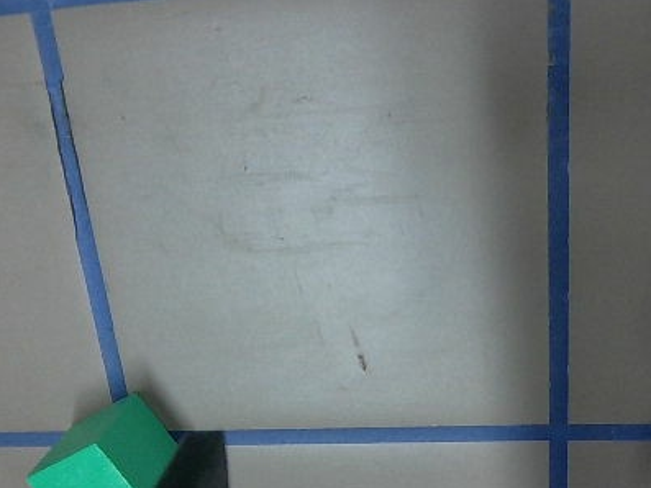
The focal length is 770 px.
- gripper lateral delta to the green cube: 16.5 cm to the left
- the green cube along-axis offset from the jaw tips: 19.8 cm
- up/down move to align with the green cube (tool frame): 11.2 cm down
